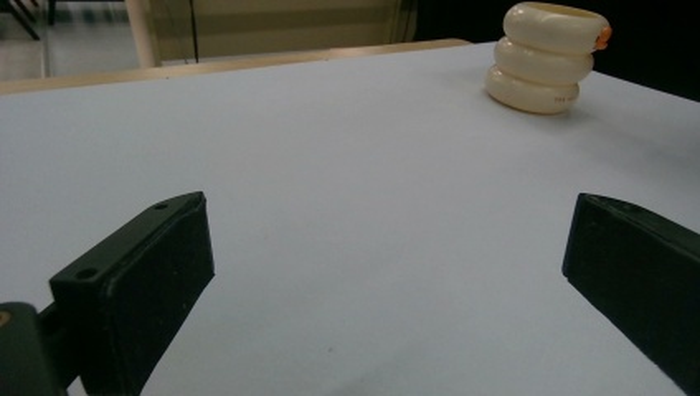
Would you say the surface at [479, 236] sits under 4.7 in away from the camera? True or false?
=> false
Would you say the surface at [299, 269] sits under 6 in away from the camera? True or false?
=> false
Would you say the surface at [548, 141] sits under 30 in away from the camera? True or false?
=> true
